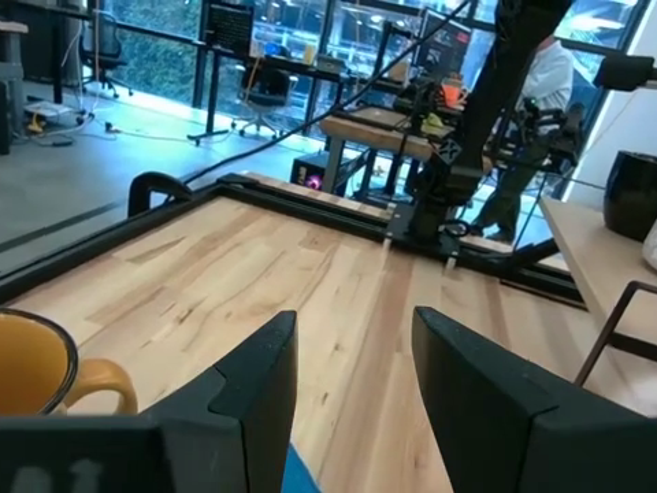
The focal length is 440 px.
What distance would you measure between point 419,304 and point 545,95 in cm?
244.5

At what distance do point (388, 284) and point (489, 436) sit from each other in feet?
1.832

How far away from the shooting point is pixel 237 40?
4.138 meters

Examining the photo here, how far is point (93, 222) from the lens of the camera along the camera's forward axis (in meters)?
2.455

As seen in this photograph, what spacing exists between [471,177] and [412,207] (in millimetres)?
197

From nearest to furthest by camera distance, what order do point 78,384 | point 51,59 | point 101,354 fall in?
point 78,384
point 101,354
point 51,59

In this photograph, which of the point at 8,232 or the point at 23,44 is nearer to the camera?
the point at 8,232

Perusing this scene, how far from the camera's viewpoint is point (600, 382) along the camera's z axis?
20.30 inches

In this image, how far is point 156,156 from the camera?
12.247 feet

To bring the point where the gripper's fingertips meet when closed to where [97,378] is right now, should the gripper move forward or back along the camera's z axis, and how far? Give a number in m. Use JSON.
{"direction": "forward", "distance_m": 0.136}

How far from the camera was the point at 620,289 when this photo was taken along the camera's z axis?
36.9 cm

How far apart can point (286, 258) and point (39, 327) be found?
0.394 meters

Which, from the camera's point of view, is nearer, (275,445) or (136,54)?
(275,445)

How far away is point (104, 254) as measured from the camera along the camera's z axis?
52.6 centimetres

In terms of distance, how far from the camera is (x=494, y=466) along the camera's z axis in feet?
0.226

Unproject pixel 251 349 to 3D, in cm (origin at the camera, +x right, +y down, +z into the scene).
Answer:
(-1.4, 1.9, 8.1)

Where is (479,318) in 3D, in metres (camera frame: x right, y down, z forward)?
(0.198, 0.095, 0.590)

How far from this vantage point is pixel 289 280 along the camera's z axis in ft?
1.870

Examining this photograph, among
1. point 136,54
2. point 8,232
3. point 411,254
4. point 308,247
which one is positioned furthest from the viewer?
point 136,54

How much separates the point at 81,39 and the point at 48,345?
5.011 m

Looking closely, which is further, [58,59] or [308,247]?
[58,59]

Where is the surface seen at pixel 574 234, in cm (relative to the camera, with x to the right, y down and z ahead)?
(26.9, -1.3, 49.4)

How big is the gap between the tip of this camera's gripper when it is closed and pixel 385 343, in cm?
39.5

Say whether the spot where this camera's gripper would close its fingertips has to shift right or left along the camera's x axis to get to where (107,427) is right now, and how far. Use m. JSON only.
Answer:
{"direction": "left", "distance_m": 0.024}

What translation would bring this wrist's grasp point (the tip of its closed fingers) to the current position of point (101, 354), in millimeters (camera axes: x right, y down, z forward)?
(-203, 73, 265)

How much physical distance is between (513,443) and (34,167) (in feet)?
11.760

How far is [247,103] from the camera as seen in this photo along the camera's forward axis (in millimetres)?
4710
